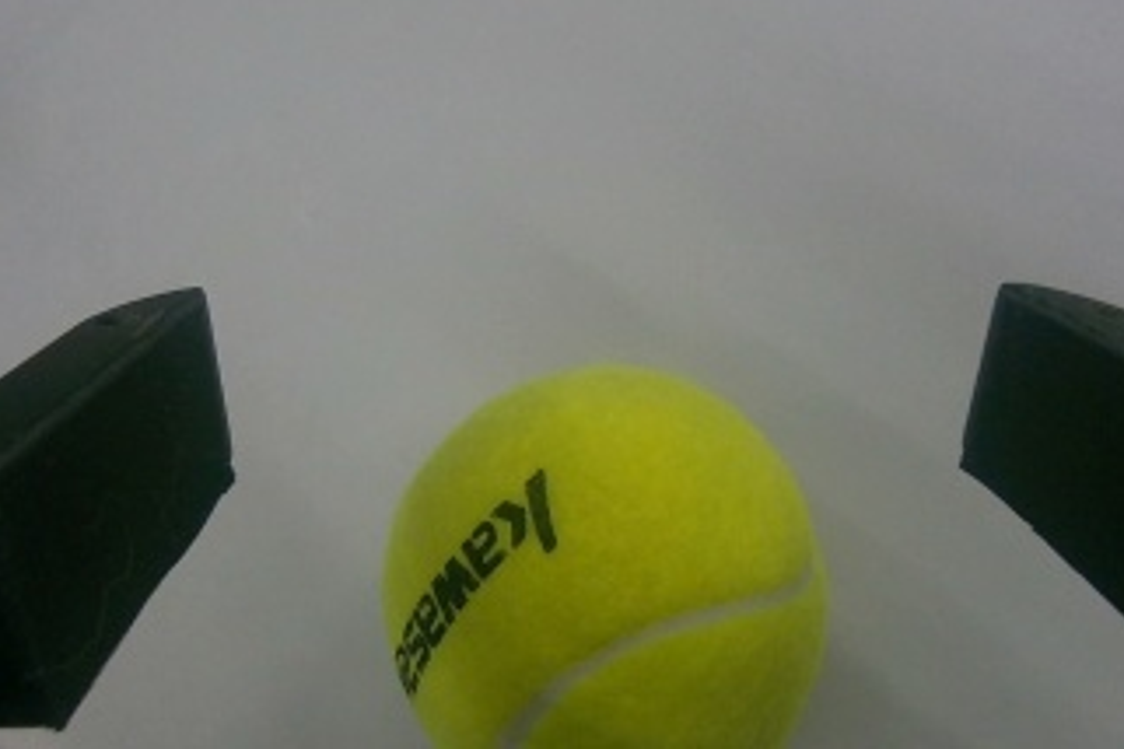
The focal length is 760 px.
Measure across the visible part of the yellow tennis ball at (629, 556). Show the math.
Real span ≈ 5.9 cm
Edges: (386, 556), (817, 556)
Span in pixels = 817 - 386 = 431 px
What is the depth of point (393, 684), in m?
0.147
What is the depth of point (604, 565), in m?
0.089
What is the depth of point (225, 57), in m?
0.234
